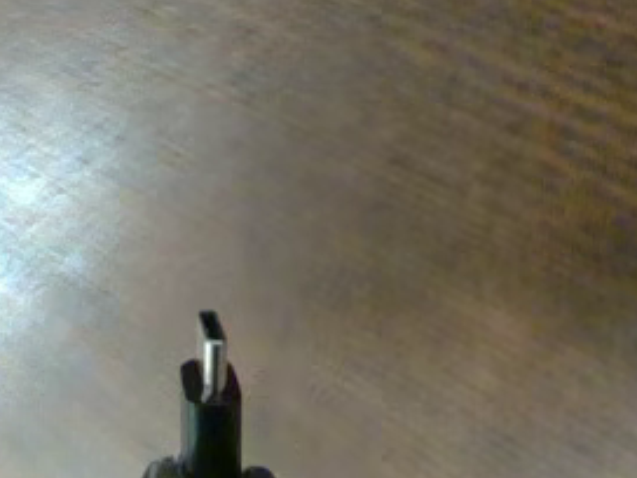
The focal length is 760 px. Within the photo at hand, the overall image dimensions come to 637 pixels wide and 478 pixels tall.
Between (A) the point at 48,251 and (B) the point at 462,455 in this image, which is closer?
(B) the point at 462,455

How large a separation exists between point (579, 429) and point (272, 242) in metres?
0.048

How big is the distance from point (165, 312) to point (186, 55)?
0.044 metres

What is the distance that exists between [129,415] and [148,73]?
2.50 inches

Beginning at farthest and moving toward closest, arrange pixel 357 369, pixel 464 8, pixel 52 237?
pixel 52 237 > pixel 357 369 > pixel 464 8

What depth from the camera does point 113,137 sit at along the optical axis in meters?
0.123

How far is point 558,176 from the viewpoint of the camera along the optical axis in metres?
0.094

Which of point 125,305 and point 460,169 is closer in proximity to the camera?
point 460,169

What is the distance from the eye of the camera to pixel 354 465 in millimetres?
118

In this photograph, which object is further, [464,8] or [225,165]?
[225,165]

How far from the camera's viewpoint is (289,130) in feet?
0.355

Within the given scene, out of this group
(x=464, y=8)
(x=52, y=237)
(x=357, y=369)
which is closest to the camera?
(x=464, y=8)

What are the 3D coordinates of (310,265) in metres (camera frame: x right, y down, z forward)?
(-0.002, 0.004, 0.112)

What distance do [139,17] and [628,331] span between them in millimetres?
81

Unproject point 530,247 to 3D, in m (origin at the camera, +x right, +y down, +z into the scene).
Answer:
(0.026, 0.001, 0.097)

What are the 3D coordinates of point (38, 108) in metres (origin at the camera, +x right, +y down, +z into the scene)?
(-0.050, -0.023, 0.130)

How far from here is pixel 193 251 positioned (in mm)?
122

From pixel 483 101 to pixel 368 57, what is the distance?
0.052 ft

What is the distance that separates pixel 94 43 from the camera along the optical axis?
120mm

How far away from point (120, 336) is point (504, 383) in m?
0.067

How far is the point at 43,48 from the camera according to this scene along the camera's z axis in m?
0.125

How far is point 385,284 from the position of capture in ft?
0.354

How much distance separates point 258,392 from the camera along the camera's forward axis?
0.404ft
